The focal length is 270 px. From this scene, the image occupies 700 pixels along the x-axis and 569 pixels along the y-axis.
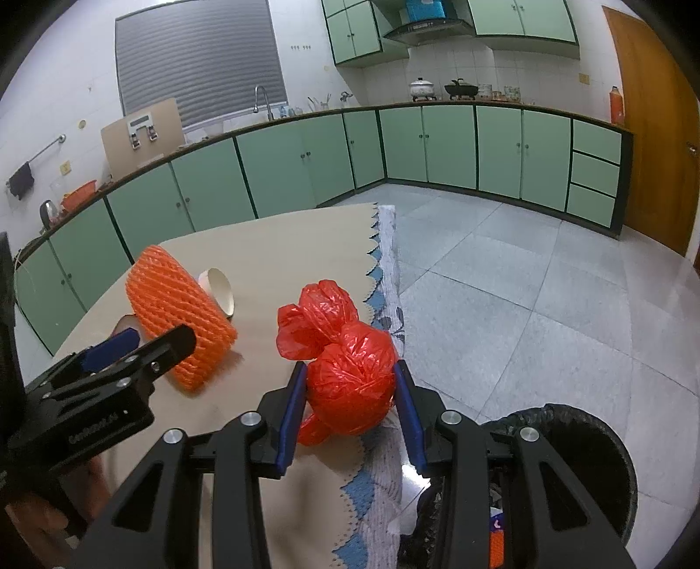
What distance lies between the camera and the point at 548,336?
0.752 m

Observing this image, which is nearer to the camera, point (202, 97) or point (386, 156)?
point (202, 97)

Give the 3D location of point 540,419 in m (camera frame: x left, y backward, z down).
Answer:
(-0.271, -0.288, 0.174)

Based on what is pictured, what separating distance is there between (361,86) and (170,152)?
7.416 feet

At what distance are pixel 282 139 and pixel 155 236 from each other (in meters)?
1.045

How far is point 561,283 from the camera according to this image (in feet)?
3.107

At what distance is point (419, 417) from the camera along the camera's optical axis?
8.3 cm

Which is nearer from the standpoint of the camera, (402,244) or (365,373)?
(365,373)

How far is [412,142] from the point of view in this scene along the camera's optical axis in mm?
2006

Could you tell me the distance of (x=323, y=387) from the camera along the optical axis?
110mm

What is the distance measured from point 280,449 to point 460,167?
2265 millimetres

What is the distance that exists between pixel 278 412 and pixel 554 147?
206.8 cm

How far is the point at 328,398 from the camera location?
0.357 feet

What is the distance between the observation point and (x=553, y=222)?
1.420 m

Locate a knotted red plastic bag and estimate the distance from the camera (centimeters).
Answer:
(346, 363), 11.7 centimeters

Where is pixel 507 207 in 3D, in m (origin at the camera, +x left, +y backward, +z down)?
(-1.151, -1.673, -0.671)

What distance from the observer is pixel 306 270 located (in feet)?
0.953

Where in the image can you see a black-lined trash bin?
[569,438]

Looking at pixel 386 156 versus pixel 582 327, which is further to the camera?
pixel 386 156
